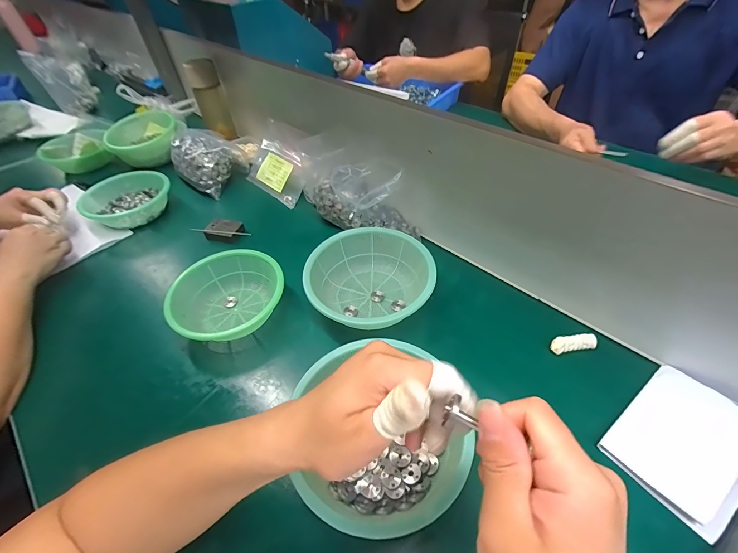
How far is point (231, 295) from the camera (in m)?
0.482
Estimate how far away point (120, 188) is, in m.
0.681
